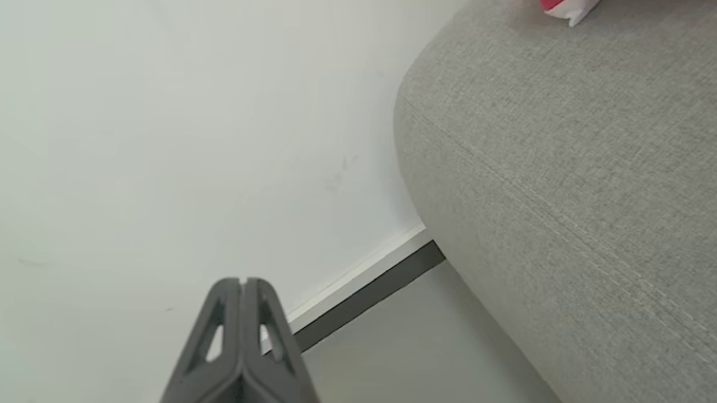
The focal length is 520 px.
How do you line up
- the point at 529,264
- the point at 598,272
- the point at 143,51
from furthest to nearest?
the point at 143,51
the point at 529,264
the point at 598,272

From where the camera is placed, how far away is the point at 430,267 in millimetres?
755

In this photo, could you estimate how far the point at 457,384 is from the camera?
60.8 cm

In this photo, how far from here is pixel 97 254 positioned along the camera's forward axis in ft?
1.938

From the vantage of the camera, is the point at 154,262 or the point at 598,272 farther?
the point at 154,262

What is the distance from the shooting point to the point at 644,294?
0.753 ft

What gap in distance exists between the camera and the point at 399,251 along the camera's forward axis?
28.45 inches

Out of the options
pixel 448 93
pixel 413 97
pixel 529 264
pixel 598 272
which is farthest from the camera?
pixel 413 97

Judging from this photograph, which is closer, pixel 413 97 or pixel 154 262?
pixel 413 97

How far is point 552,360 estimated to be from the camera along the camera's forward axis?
30.1 centimetres

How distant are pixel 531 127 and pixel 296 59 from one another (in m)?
0.323

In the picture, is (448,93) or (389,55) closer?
(448,93)

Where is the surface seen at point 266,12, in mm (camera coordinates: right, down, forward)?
(-95, -193, 536)

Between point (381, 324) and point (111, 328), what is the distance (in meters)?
0.378

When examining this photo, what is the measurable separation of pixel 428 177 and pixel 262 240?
0.310 meters

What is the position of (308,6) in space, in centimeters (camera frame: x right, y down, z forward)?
(-5.3, -19.9, 54.9)

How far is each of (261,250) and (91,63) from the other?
0.301 meters

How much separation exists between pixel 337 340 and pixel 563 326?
1.687ft

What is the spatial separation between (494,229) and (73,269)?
514 mm

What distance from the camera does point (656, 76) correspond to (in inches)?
10.60

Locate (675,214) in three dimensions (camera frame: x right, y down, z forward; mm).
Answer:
(124, 6, 231)

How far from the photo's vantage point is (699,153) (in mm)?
235

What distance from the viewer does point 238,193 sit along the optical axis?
0.616 m
